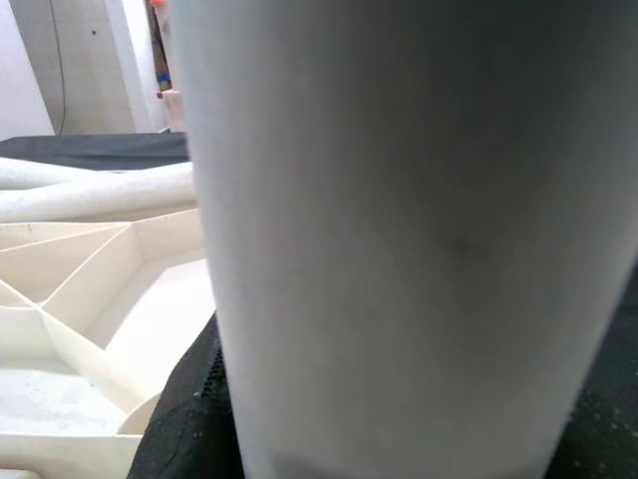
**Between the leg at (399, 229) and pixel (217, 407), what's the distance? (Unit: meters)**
0.039 m

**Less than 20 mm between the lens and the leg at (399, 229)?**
no

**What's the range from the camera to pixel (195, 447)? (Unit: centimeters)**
5.7 cm

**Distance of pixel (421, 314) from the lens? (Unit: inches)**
2.1 in

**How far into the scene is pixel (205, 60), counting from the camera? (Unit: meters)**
0.051 m

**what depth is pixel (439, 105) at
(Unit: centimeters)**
4.5 cm

